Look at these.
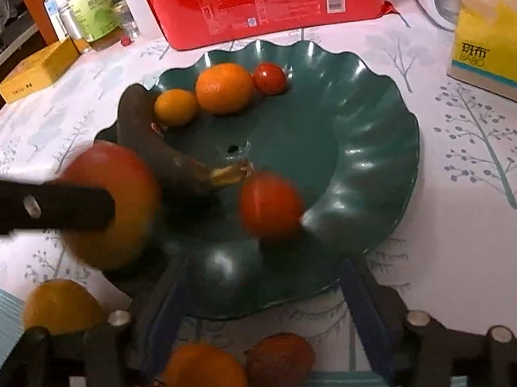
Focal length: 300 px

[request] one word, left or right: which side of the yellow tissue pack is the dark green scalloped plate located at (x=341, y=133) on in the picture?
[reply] left
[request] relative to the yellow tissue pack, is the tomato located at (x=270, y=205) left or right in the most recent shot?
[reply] left
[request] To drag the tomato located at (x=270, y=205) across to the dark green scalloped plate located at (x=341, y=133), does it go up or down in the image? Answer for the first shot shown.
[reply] up
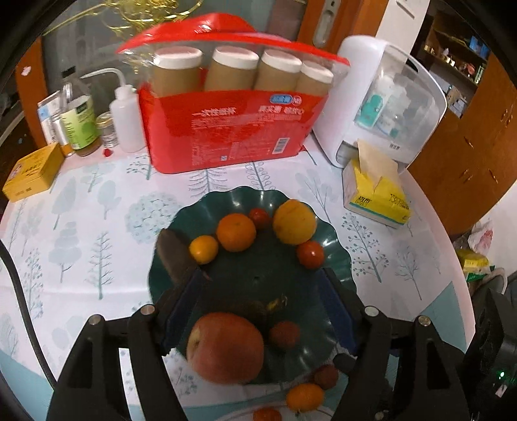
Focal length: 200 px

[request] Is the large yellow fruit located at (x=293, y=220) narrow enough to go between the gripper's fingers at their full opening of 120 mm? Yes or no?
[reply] yes
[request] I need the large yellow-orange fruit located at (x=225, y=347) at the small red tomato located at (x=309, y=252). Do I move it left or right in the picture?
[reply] right
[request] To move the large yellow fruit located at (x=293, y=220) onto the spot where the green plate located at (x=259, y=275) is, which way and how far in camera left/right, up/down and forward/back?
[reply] 39 mm to the left, 66 mm down, 5 mm forward
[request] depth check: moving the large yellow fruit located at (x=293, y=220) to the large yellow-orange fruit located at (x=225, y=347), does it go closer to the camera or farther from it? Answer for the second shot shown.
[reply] closer
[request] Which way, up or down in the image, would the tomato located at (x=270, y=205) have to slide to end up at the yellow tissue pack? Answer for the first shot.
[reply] up
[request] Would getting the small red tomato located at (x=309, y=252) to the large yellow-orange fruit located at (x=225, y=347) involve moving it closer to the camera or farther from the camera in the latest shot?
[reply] closer
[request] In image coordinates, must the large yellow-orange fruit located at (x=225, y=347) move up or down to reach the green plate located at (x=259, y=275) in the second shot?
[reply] up
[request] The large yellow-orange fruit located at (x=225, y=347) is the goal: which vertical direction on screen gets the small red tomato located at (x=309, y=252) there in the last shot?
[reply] down
